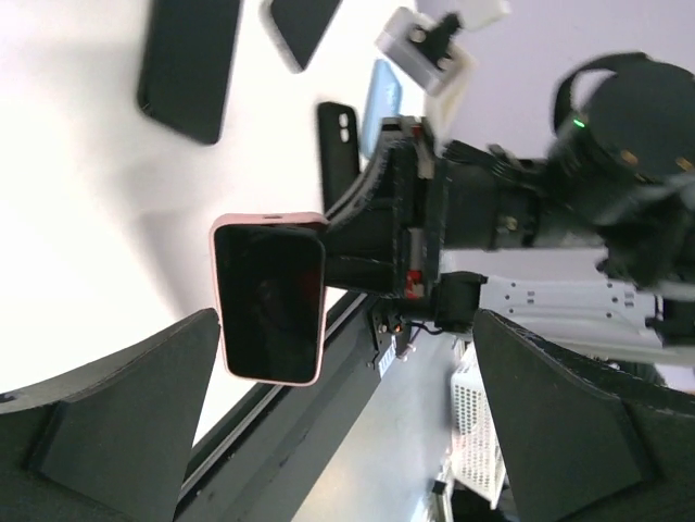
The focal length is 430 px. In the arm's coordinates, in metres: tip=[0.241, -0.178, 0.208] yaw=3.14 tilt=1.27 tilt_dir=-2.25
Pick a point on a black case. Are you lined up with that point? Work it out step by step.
Black case: pixel (189, 51)
Where the gripper would land, going straight down: (38, 291)
Offset right in the image ≈ 0.101 m
Offset up in the image ≈ 0.168 m
Image right, in the arm's axes = (cos(yaw), sin(yaw)) = (cos(3.14), sin(3.14)) = (-1.000, 0.002)
Image up, in the arm's axes = (-sin(yaw), cos(yaw)) = (-0.002, -1.000)
Move = offset right · image right + offset up · image up = 0.101 · (-1.000, 0.002) + 0.168 · (-0.002, -1.000) = (-0.101, -0.168) m
Goal = tip + move = (0.241, -0.178) + (-0.101, -0.168) = (0.140, -0.346) m
Length of the move = √((-0.101)² + (-0.168)²) = 0.196 m
Lined up (within 0.02 m)? 0.196 ≥ 0.02, so no
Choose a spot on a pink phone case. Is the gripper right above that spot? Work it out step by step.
Pink phone case: pixel (295, 218)
Where the gripper would land, going straight down: (38, 291)
Offset right in the image ≈ 0.094 m
Offset up in the image ≈ 0.042 m
Image right, in the arm's axes = (cos(yaw), sin(yaw)) = (cos(3.14), sin(3.14)) = (-1.000, 0.002)
Image up, in the arm's axes = (-sin(yaw), cos(yaw)) = (-0.002, -1.000)
Move = offset right · image right + offset up · image up = 0.094 · (-1.000, 0.002) + 0.042 · (-0.002, -1.000) = (-0.094, -0.042) m
Goal = tip + move = (0.241, -0.178) + (-0.094, -0.042) = (0.147, -0.220) m
Length of the move = √((-0.094)² + (-0.042)²) = 0.103 m
Lined up (within 0.02 m)? 0.103 ≥ 0.02, so no
